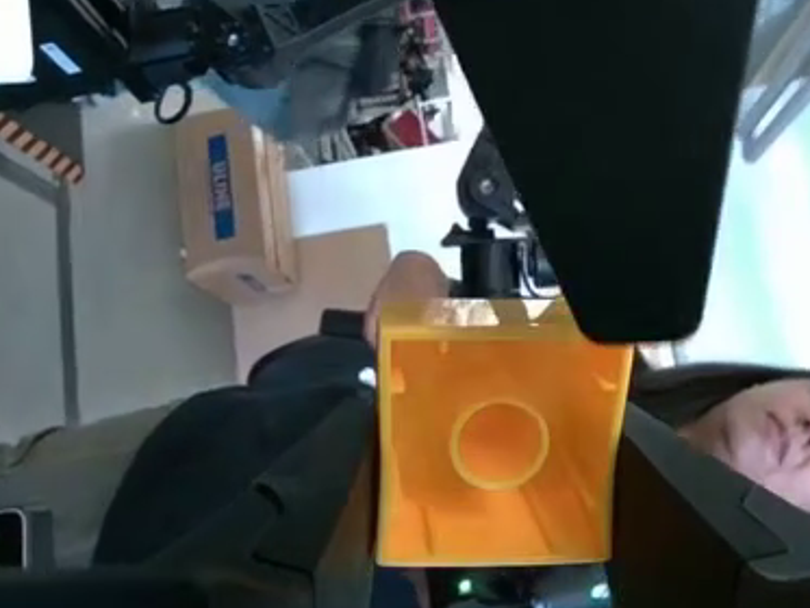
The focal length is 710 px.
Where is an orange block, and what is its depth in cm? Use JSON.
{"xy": [500, 391], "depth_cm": 9.1}
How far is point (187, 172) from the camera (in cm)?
300.6
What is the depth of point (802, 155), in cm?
332.6
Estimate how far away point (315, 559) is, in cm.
6.1
